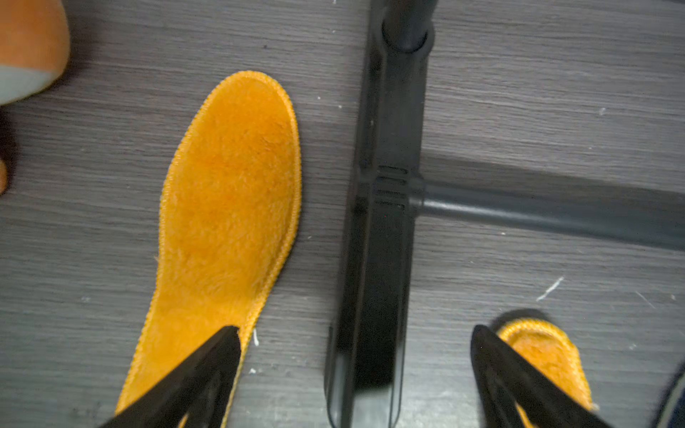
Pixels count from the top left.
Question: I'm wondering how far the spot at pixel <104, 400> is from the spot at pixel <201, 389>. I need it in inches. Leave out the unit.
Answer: 4.6

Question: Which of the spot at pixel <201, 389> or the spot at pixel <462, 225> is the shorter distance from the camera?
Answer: spot at pixel <201, 389>

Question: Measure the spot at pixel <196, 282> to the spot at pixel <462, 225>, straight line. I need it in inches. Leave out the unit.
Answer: 6.3

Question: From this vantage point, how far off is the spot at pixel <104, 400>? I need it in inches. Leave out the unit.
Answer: 5.2

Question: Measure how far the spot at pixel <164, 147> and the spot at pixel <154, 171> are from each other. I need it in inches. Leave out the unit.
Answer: 0.6

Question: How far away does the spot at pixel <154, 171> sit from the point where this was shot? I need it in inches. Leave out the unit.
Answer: 5.8

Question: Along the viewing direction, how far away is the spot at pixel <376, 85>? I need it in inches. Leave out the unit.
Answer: 5.2

